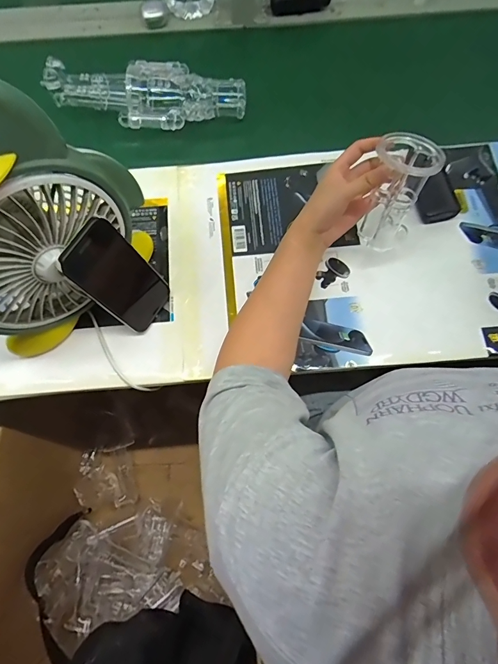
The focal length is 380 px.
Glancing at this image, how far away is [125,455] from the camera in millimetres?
845

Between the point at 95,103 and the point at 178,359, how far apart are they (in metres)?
0.442

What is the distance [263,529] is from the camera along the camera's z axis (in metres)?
0.202

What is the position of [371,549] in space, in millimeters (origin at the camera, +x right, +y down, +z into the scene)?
(57, 101, 176)

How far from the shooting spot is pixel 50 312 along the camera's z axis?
461 millimetres

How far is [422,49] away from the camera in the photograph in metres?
0.712

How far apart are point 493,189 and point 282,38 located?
46.7 centimetres

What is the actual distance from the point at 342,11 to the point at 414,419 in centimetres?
76.6

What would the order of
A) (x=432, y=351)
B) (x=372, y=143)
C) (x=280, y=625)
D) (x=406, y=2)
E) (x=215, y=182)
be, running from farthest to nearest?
(x=406, y=2) → (x=215, y=182) → (x=432, y=351) → (x=372, y=143) → (x=280, y=625)

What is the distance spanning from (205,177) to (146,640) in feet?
2.154

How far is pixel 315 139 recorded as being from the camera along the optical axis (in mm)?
940

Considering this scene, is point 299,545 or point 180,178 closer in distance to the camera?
point 299,545

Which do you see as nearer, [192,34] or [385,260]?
[385,260]

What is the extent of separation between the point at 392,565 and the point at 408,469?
6.1 cm

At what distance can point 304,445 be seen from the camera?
27.0cm

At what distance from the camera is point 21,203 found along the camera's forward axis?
0.443m

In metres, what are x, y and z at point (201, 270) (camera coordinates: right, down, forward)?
(-0.068, -0.088, 0.538)

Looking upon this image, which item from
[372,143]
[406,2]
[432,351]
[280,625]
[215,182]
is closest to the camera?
[280,625]

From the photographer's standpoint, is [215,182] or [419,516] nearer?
[419,516]

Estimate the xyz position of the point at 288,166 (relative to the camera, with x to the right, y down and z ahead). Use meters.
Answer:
(0.060, -0.250, 0.574)

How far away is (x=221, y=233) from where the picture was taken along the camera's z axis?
554 millimetres

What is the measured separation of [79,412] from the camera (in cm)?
81.8

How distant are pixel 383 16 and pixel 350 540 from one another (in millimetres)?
847
